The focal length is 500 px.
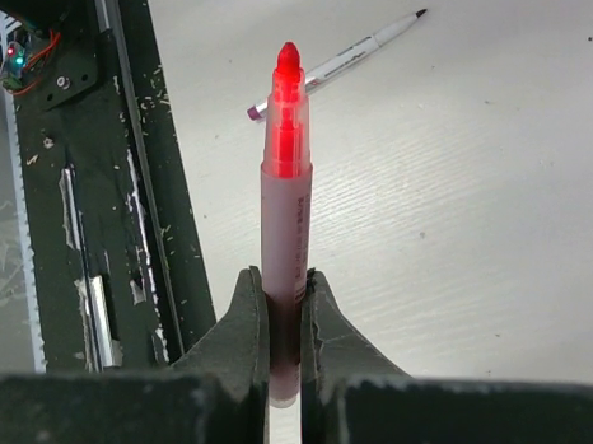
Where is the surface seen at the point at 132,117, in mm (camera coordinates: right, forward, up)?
(-134, 406, 86)

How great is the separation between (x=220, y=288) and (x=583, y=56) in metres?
0.265

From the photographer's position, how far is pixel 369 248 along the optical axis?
12.20 inches

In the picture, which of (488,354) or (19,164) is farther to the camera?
(19,164)

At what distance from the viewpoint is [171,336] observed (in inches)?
14.06

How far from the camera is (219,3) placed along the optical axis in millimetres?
385

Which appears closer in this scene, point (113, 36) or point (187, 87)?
point (187, 87)

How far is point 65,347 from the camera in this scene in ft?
1.264

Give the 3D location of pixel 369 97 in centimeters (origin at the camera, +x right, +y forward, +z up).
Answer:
(4.8, 32.5, 8.2)

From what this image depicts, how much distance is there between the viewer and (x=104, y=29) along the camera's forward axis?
1.388 ft

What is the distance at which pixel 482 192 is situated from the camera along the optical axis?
0.289 meters

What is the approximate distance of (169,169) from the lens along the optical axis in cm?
38.5

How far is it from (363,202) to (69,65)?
0.943ft

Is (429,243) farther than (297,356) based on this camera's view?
Yes

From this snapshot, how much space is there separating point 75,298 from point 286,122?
0.352 metres

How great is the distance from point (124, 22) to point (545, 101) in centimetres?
34.0

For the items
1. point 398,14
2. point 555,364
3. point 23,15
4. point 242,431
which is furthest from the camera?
point 23,15

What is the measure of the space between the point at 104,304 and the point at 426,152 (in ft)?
0.859

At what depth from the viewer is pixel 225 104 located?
36.8 cm

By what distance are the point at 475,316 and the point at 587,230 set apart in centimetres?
7.5

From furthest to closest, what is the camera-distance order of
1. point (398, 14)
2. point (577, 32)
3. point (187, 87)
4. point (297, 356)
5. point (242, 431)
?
point (187, 87) > point (398, 14) > point (577, 32) > point (297, 356) > point (242, 431)

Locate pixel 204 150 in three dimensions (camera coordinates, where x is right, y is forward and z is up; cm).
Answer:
(-6.9, 36.9, 5.3)

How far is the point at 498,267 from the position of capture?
0.280 m
